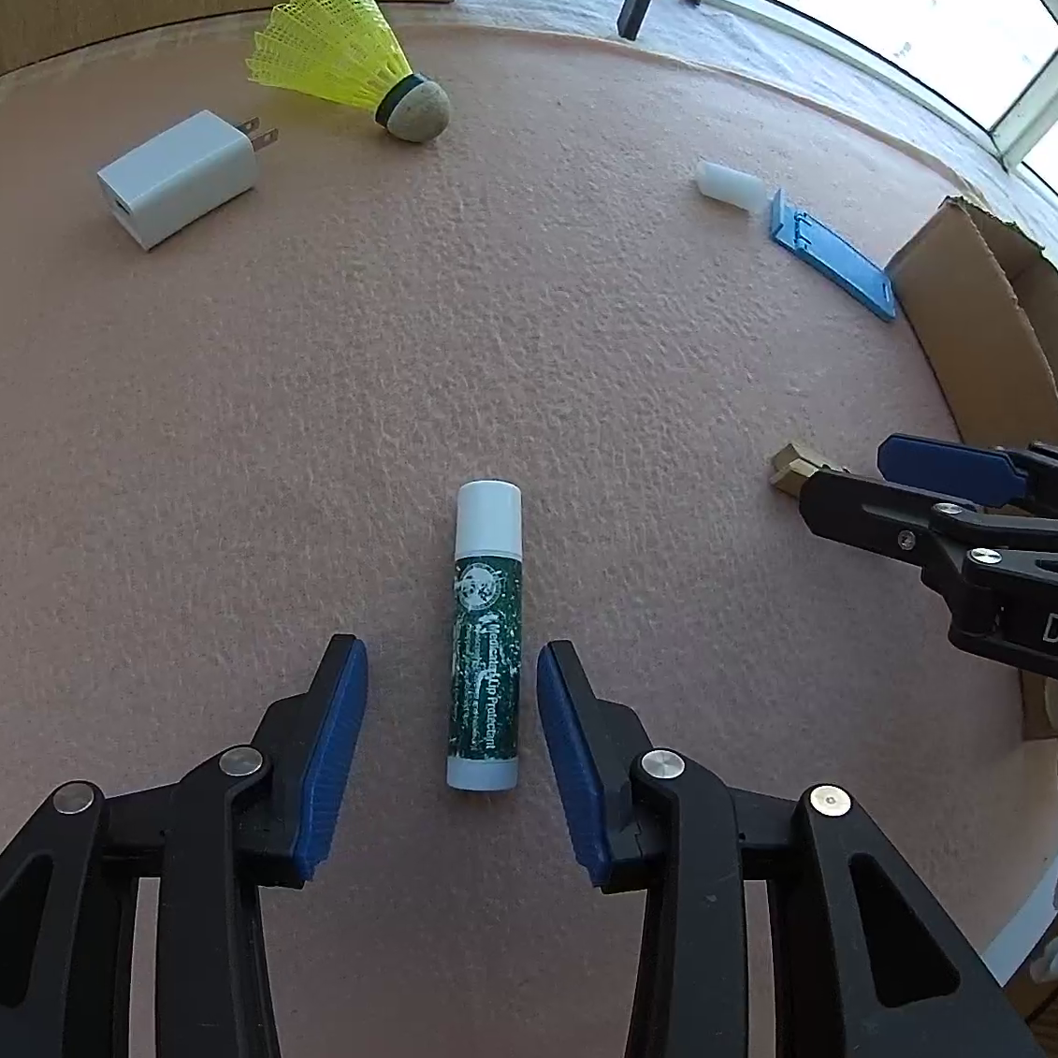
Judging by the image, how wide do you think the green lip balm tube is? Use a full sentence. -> A gripper closing on the green lip balm tube needs an opening of about 0.6 inches.
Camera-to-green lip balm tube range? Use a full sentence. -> In this image, the depth of the green lip balm tube is roughly 4.6 inches.
